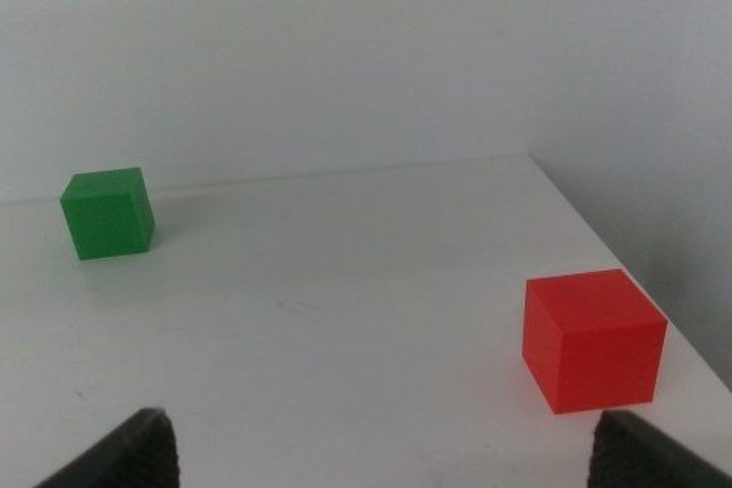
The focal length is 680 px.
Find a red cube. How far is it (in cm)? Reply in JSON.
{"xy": [592, 340], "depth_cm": 31.5}
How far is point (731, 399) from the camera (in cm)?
34.0
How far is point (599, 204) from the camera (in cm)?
67.5
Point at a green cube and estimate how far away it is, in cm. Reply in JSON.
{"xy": [108, 213], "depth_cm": 50.8}
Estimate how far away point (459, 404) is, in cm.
35.3
